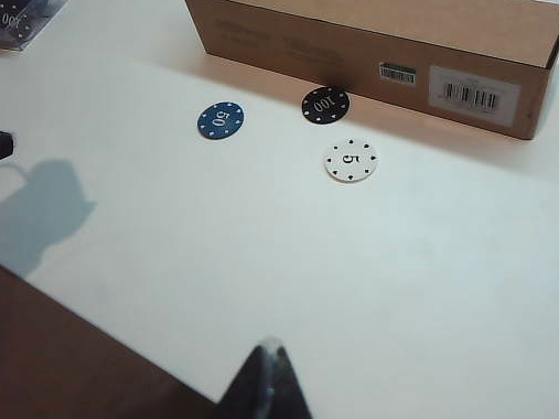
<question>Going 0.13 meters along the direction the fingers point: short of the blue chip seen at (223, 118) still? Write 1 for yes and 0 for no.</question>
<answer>1</answer>
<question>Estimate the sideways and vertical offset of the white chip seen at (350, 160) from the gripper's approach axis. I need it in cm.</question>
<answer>right 2.9 centimeters and down 11.4 centimeters</answer>
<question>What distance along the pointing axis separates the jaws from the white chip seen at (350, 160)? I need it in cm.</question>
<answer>24.7 centimeters</answer>
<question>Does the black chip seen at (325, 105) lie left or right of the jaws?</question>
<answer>right</answer>
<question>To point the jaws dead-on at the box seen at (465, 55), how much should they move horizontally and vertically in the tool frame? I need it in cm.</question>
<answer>right 10.0 centimeters and down 3.4 centimeters</answer>
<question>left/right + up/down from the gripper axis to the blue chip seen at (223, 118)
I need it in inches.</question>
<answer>left 2.9 inches and down 4.3 inches</answer>
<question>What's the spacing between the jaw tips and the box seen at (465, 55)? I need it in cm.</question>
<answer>27.1 centimeters</answer>
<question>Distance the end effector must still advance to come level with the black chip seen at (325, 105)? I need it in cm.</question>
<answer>30.1 centimeters</answer>
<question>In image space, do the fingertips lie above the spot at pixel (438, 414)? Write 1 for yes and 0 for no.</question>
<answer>1</answer>
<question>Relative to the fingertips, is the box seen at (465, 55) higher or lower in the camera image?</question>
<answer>higher</answer>
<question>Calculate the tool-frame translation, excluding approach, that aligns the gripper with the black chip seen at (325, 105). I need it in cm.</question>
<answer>right 1.0 centimeters and down 9.6 centimeters</answer>
